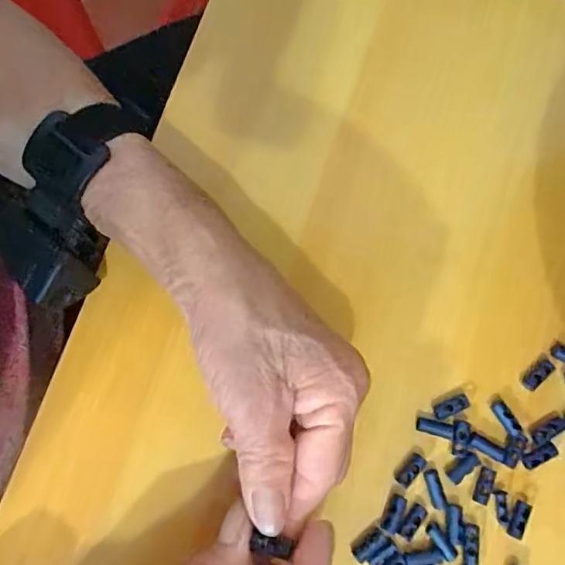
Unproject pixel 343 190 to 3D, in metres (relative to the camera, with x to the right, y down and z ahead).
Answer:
(0.035, -0.053, 0.299)

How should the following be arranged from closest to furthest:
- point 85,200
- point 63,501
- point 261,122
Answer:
point 85,200 → point 63,501 → point 261,122

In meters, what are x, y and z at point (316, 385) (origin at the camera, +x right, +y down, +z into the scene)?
(0.014, 0.042, 0.213)

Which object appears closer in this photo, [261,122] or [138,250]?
[138,250]

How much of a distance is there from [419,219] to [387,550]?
176mm

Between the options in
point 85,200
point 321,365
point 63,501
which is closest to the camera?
point 321,365

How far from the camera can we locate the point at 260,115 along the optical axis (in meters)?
0.309

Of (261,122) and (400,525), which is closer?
(400,525)

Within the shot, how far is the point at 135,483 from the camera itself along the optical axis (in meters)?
0.272

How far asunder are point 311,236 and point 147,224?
10.1 centimetres

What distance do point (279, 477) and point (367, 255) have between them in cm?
13.4

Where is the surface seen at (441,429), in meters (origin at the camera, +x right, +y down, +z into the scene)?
(0.083, 0.076, 0.272)

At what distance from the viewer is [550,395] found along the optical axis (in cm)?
27.8

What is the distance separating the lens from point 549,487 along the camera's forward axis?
0.273 metres

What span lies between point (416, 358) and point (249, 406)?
0.377 ft

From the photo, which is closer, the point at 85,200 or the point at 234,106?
the point at 85,200

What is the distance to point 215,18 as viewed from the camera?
321mm

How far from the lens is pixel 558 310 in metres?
0.291

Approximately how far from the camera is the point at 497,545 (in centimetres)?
26.5

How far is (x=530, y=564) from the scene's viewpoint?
26.5cm

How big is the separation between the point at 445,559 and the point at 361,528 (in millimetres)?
43

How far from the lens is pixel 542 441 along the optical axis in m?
0.273

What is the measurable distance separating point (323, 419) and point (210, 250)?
0.084 meters
